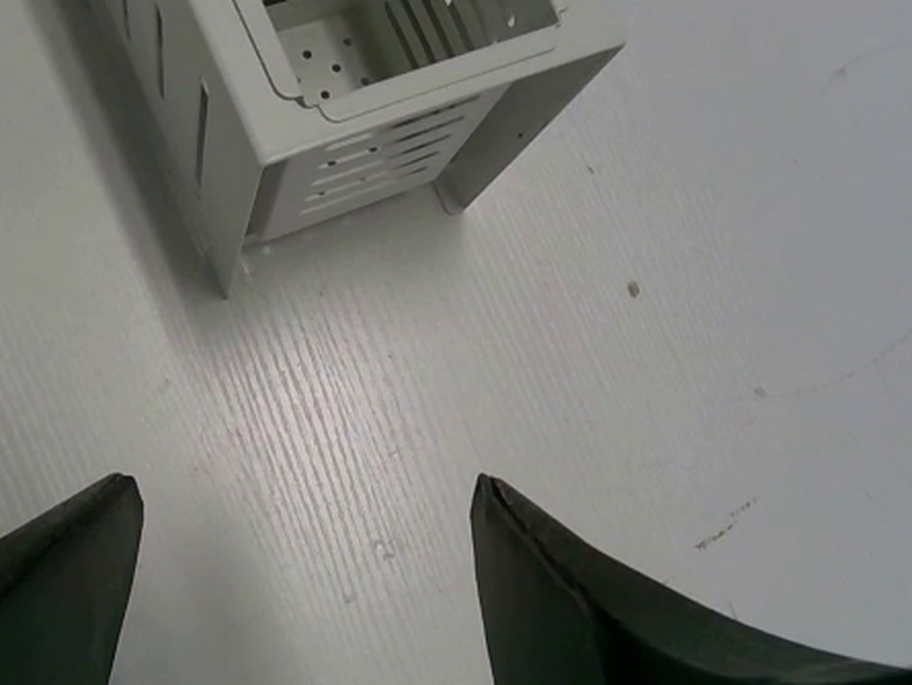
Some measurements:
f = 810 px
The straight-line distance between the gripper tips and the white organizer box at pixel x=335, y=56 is 9 inches.
